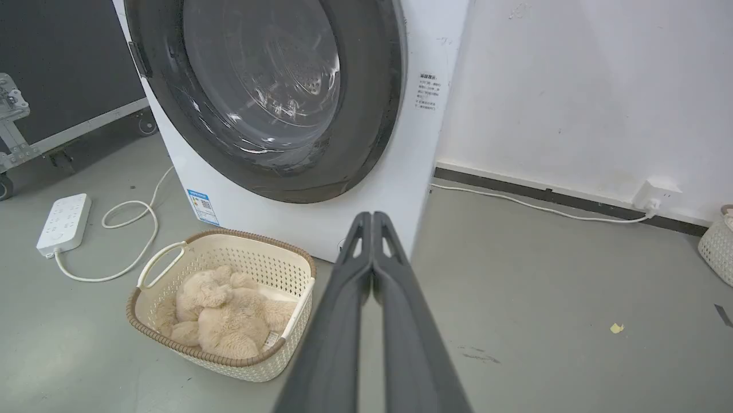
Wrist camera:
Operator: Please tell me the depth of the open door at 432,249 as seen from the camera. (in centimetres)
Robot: not in the image
Operator: What distance separates the point at 85,171 from the camera (centimetres)?
Robot: 102.8 cm
Operator: distance camera the point at 397,142
(in centimetres)
Robot: 44.9 cm
Operator: At which pixel can you see the door, and how far away, in centimetres?
Robot: 366,104, 38.9 cm
